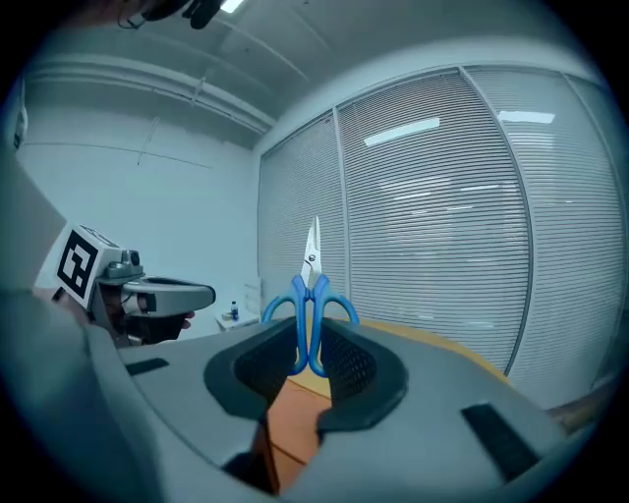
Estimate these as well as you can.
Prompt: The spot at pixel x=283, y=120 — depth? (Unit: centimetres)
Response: 145.1 cm

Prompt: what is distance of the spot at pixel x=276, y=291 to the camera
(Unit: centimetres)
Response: 145.9 cm

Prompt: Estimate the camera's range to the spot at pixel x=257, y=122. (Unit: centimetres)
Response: 154.7 cm

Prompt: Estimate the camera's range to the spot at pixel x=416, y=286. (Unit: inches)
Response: 28.4 in

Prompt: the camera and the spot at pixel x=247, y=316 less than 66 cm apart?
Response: No

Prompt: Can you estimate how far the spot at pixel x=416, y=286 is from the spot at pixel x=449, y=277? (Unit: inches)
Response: 7.4 in

